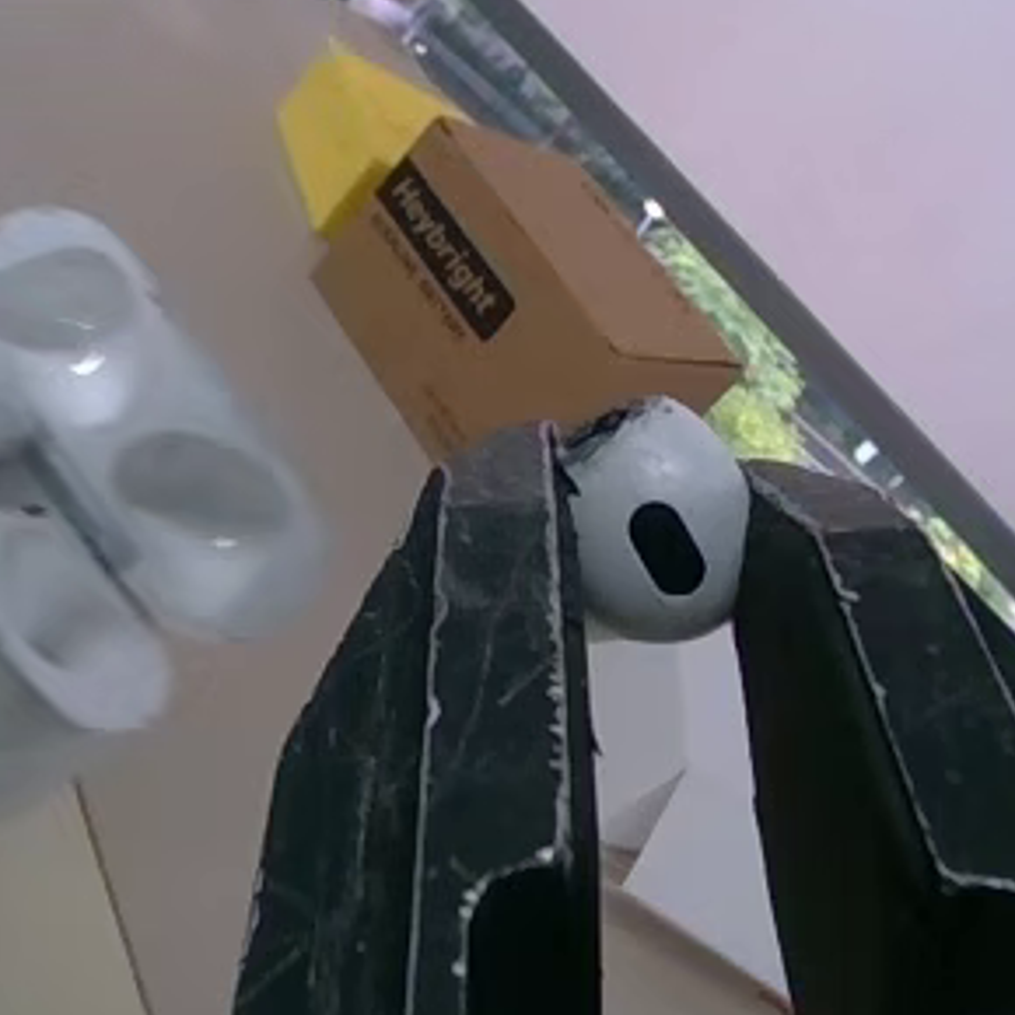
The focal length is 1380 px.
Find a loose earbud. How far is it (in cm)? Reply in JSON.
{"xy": [656, 519], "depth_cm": 9.0}
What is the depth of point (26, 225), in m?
0.17
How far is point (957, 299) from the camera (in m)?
0.80
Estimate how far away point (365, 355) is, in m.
0.49
